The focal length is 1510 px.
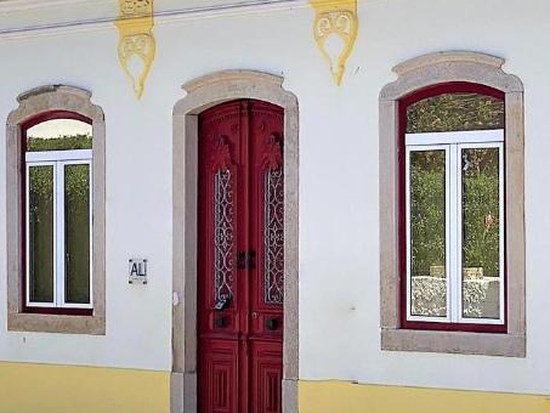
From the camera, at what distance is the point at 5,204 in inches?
500

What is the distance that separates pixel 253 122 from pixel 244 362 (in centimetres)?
180

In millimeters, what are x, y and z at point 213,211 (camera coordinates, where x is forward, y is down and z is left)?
(11559, 41, 466)

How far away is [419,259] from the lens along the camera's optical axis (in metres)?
10.3

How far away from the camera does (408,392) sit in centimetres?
1022

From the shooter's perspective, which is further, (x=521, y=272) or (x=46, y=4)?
(x=46, y=4)

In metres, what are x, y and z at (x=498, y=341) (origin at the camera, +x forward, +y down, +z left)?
(9.78, 0.88, -1.45)

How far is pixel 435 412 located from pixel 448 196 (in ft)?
4.75

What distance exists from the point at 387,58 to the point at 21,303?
4103 millimetres

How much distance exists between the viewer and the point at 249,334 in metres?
11.4

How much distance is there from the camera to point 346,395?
1055cm

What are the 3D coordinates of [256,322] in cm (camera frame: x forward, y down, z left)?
(1134, 86, 13)

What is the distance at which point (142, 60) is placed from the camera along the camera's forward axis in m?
11.7

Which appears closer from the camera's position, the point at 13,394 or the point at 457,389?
the point at 457,389

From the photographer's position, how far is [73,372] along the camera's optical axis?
12.2m

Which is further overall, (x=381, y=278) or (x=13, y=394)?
(x=13, y=394)

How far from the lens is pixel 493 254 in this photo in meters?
9.97

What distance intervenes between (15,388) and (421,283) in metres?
3.98

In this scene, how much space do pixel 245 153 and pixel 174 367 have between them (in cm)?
171

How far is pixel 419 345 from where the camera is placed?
33.4ft

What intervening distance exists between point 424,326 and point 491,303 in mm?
534
